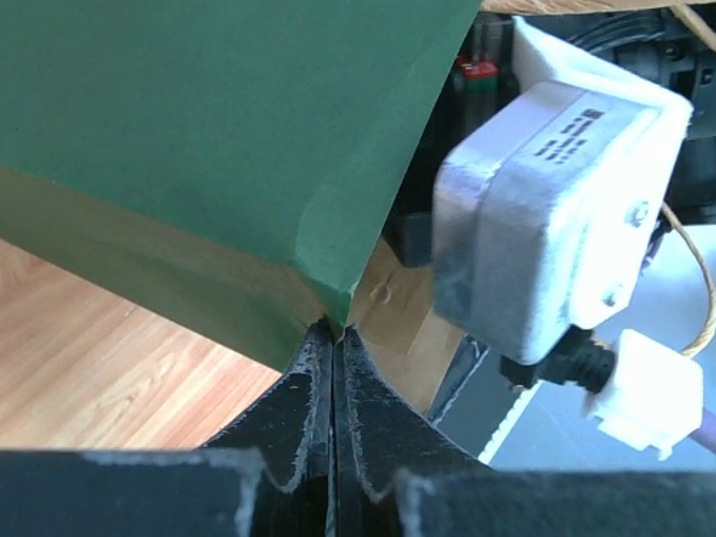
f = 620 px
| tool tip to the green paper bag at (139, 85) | 75 millimetres |
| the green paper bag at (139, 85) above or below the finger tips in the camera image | above |
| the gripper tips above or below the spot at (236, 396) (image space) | above |
